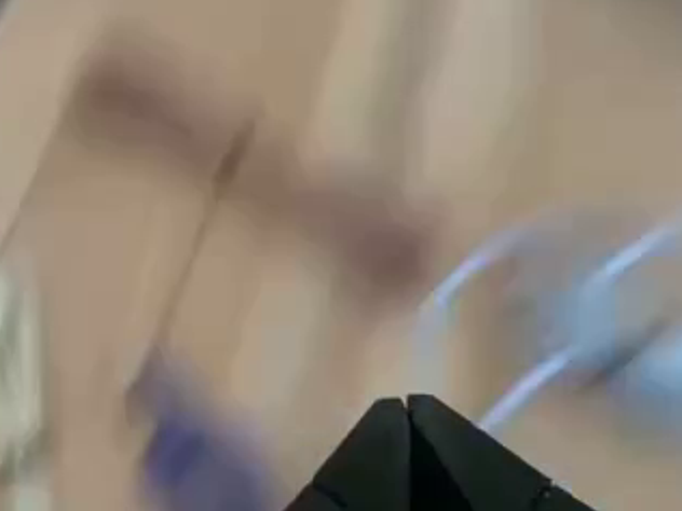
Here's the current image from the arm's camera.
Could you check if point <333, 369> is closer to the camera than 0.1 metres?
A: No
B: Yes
A

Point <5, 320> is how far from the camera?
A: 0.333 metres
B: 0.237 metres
B

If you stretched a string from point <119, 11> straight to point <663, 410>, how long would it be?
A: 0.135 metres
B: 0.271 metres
B

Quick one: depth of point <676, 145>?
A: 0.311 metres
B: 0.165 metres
A

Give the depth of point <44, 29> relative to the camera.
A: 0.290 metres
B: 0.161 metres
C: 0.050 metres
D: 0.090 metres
A

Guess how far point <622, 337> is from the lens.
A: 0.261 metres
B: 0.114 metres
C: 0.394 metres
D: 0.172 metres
A

